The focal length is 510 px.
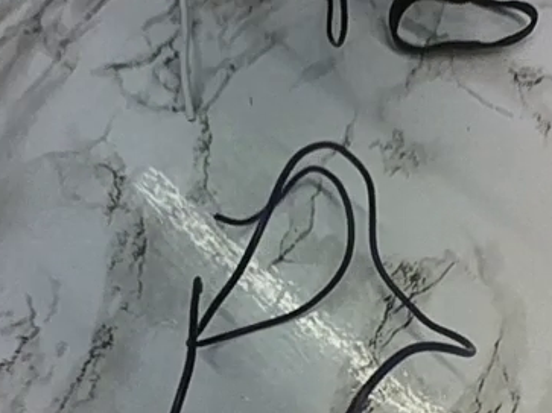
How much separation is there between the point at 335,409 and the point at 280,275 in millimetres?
43

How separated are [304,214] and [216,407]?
6.4 centimetres

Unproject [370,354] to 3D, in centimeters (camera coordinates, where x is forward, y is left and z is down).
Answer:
(14.2, -2.7, 4.3)

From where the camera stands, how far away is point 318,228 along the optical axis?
15.6 cm

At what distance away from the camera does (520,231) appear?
0.493 ft

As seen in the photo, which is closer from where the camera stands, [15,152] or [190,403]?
[190,403]

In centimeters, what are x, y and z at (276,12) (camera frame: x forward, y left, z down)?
(18.6, 0.1, -7.4)

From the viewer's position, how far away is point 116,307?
0.502 ft

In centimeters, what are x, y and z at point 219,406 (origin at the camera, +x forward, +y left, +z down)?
(14.1, 1.7, 5.8)

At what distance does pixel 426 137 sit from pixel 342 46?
46mm

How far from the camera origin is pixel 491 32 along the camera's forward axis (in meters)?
0.177

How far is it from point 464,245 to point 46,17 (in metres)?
0.189

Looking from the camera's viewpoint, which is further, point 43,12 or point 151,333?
point 43,12

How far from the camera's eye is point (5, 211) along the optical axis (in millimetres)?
167

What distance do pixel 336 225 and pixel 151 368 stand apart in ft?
0.233

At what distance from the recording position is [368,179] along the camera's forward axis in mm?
160

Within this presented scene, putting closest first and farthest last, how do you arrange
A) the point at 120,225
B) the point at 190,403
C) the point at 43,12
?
the point at 190,403 → the point at 120,225 → the point at 43,12

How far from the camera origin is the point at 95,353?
0.487 ft

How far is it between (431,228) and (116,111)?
0.115 meters

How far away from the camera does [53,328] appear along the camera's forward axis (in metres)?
0.152

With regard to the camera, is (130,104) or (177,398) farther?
(130,104)

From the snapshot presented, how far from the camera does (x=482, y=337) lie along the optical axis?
14.0 cm

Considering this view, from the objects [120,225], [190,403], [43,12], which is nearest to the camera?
[190,403]
